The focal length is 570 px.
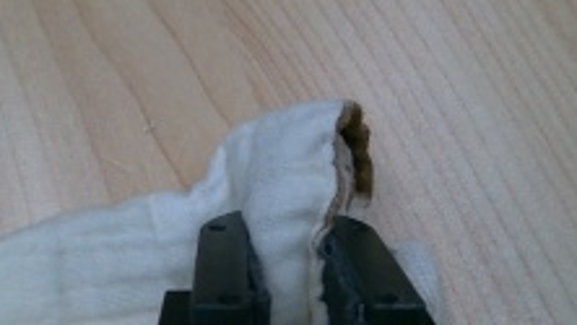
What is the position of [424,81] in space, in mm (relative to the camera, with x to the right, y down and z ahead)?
(31, -18, 136)

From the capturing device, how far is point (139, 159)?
0.417 ft

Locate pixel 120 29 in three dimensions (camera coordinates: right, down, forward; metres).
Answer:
(-0.043, -0.034, 0.145)

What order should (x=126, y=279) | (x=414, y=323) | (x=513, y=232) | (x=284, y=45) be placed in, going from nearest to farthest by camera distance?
(x=414, y=323) < (x=126, y=279) < (x=513, y=232) < (x=284, y=45)

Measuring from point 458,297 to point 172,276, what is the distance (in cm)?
5.6

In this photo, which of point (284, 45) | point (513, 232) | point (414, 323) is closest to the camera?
point (414, 323)

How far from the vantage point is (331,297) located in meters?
0.08

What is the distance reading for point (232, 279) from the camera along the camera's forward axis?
7.4cm

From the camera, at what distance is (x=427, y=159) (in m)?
0.13

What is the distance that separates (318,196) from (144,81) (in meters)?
0.07

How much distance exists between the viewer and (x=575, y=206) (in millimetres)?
121

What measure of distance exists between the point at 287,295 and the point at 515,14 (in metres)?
0.10

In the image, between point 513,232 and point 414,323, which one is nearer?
point 414,323

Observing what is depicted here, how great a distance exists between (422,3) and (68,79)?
0.09 meters

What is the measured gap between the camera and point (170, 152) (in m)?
0.13

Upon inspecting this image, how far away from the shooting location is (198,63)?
140 mm

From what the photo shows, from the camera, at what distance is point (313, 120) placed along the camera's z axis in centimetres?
9.4

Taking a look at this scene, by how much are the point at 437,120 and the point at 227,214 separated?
0.06 metres

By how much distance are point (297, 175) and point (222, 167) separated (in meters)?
0.03

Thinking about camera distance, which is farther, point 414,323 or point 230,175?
point 230,175

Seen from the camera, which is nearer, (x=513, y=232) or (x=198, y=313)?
(x=198, y=313)

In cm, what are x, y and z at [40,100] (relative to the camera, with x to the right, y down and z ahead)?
(-6.1, -1.5, 13.6)

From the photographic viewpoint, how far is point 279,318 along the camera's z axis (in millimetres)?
81
